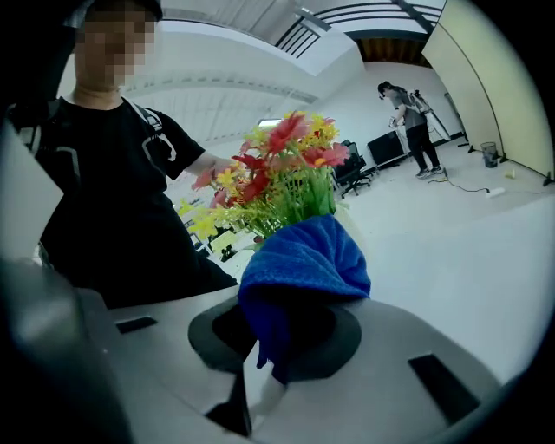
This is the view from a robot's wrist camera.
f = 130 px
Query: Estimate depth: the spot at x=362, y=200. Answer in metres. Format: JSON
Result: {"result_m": 2.00}
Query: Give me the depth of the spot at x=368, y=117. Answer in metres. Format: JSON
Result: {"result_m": 2.49}
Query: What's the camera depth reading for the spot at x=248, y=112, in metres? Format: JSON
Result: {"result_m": 2.59}
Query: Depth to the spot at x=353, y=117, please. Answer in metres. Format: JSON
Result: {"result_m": 2.73}
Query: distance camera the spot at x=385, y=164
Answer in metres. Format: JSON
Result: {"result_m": 2.68}
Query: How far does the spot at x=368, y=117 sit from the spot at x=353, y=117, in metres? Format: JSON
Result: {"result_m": 0.42}
